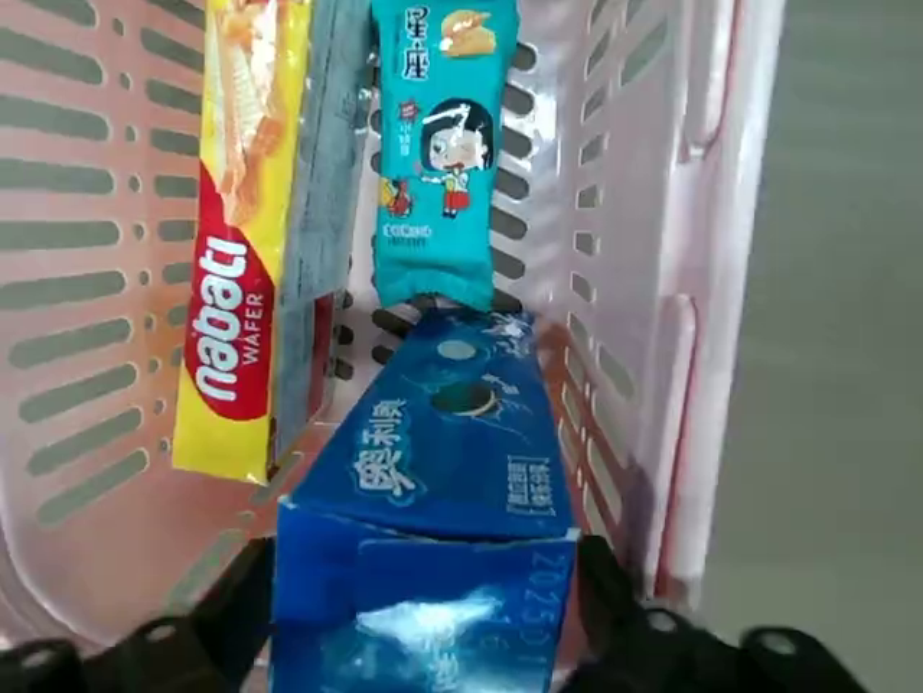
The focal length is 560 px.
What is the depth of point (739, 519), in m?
0.281
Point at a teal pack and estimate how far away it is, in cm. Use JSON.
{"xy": [437, 215], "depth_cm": 22.6}
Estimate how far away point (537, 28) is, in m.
0.238
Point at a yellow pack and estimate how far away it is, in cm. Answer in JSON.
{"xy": [232, 311], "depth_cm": 18.0}
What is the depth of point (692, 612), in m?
0.126
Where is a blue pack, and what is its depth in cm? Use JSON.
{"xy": [417, 621], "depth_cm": 10.2}
